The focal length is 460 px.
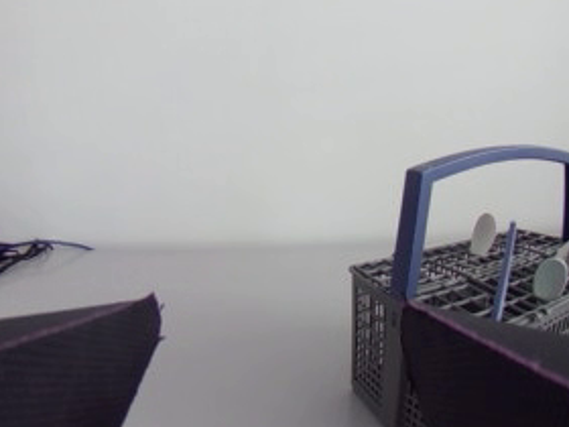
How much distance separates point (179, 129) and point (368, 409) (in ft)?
1.871

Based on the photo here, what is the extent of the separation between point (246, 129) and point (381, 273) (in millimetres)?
481

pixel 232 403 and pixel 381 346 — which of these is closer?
pixel 381 346

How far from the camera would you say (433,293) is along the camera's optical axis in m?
0.297

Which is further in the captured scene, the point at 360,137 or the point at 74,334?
the point at 360,137

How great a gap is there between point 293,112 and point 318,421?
539 mm

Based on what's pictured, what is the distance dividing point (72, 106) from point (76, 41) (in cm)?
11.8

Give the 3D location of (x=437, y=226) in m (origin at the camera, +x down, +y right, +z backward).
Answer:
(0.026, 0.285, -0.825)

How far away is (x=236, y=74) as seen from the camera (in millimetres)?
749

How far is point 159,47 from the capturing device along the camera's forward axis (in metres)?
0.734

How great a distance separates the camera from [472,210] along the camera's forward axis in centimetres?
82.0

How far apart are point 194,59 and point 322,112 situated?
0.778 feet

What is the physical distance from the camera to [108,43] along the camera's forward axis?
0.728 m

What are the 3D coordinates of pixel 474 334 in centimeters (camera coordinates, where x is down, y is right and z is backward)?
(2.1, 3.2, -7.2)

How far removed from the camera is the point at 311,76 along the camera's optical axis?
29.67 inches

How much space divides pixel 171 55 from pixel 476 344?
0.762 meters

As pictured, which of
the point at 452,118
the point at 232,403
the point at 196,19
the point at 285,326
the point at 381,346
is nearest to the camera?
the point at 381,346

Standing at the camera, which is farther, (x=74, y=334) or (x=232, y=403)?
(x=232, y=403)

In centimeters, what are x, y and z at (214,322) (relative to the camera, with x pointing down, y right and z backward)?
(12.9, -8.3, -53.3)

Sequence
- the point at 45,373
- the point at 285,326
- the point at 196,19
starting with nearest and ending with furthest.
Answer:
the point at 45,373 < the point at 285,326 < the point at 196,19

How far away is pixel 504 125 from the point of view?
2.563ft

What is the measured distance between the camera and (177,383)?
0.405 meters

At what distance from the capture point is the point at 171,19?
722 millimetres
